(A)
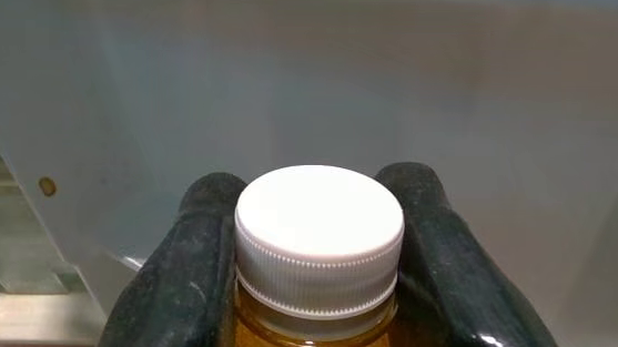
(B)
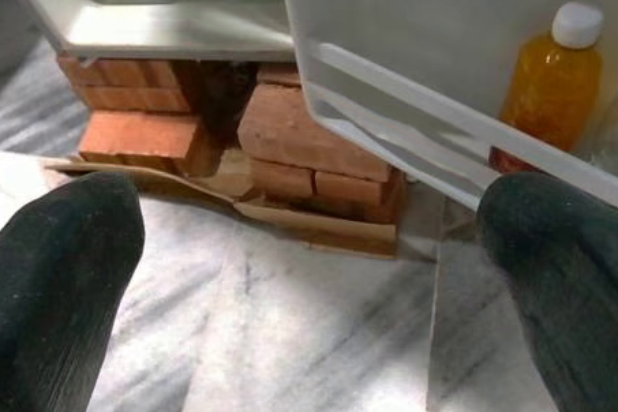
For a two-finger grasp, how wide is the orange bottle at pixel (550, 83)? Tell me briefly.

Around 5.6 centimeters across.

